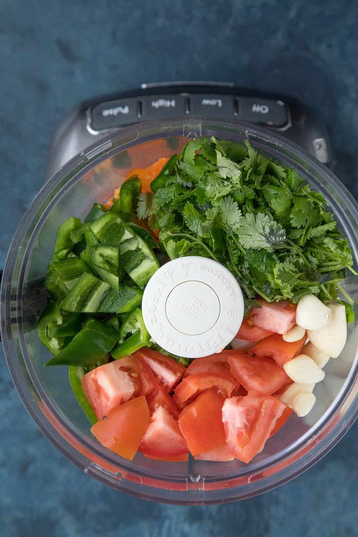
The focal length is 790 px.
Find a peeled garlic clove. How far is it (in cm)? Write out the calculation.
Pixel: (331, 332)
Edge pixels: (325, 353), (341, 304)
Span in the image = sqrt((341 - 325)**2 + (353 - 304)**2) = 52 px
Real span ~ 2.9 cm
Depth = focal length * real span / span in the image = 790 * 2.9 / 52 = 44.1 cm
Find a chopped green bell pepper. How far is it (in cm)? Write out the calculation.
Pixel: (101, 297)
Edge pixels: (65, 297), (140, 298)
Span in the image = sqrt((140 - 65)**2 + (298 - 297)**2) = 75 px
Real span ~ 4.1 cm
Depth = focal length * real span / span in the image = 790 * 4.1 / 75 = 43.2 cm
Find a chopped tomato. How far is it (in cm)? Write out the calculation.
Pixel: (249, 423)
Edge pixels: (234, 456), (264, 396)
Span in the image = sqrt((264 - 234)**2 + (456 - 396)**2) = 67 px
Real span ~ 3.7 cm
Depth = focal length * real span / span in the image = 790 * 3.7 / 67 = 43.6 cm
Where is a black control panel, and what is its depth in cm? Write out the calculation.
Pixel: (187, 105)
Edge pixels: (63, 120), (314, 114)
Span in the image = sqrt((314 - 63)**2 + (120 - 114)**2) = 251 px
Real span ~ 15.7 cm
Depth = focal length * real span / span in the image = 790 * 15.7 / 251 = 49.4 cm
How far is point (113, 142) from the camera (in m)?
0.446
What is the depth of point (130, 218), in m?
0.449
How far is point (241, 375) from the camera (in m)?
0.434
